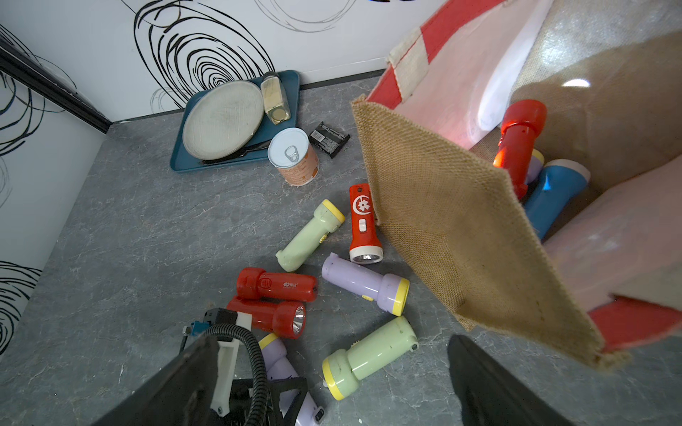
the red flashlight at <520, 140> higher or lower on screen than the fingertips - Higher.
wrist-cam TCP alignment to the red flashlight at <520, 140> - 0.23 meters right; 0.03 meters up.
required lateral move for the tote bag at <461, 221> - Right.
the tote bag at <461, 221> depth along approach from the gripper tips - 0.12 meters.
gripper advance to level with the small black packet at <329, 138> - 0.40 meters.
